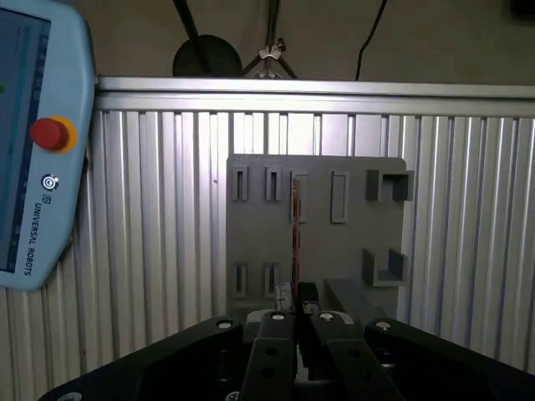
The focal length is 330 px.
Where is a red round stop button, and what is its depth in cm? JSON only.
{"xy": [48, 134], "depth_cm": 30.8}
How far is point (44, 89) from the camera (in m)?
0.32
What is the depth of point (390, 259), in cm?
38.4
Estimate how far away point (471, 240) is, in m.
0.40
